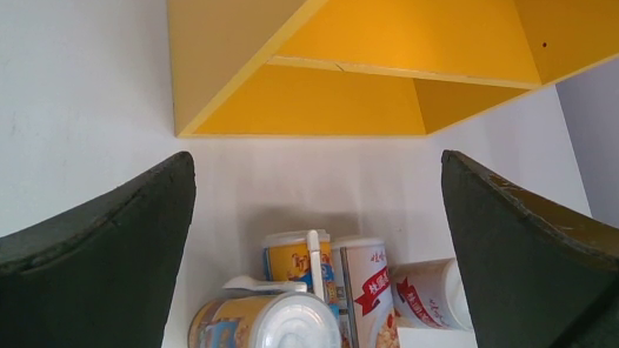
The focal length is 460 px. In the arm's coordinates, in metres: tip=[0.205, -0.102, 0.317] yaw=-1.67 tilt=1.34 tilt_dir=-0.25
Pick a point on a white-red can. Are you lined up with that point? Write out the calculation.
White-red can: pixel (371, 346)
Going straight down, the gripper lands at: (131, 256)
Offset right in the image ≈ 0.208 m
Offset up in the image ≈ -0.074 m
Image right, in the arm's axes = (cos(yaw), sin(yaw)) = (cos(-1.67), sin(-1.67)) = (-0.099, -0.995)
Image up, in the arm's axes = (-sin(yaw), cos(yaw)) = (0.995, -0.099)
Move = offset right · image right + offset up · image up = 0.208 · (-0.099, -0.995) + (-0.074) · (0.995, -0.099) = (-0.094, -0.200) m
Target = tip + move = (0.205, -0.102) + (-0.094, -0.200) = (0.111, -0.302) m
Distance to move = √((-0.094)² + (-0.200)²) = 0.221 m
Lined up (within 0.02 m)? 0.221 ≥ 0.02, so no
